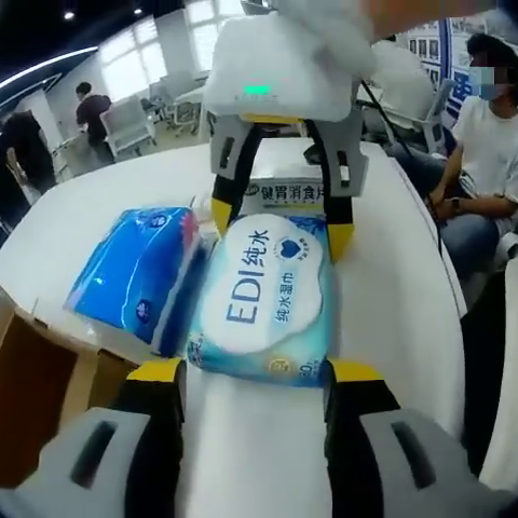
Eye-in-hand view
If the wipes pack near [260, 328] were exchanged with the blue tissue pack near [137, 283], would the wipes pack near [260, 328] have to travel rightward in the camera's view? no
When the blue tissue pack near [137, 283] is dragged toward the photo's centre, which side of it leads, left or right? right
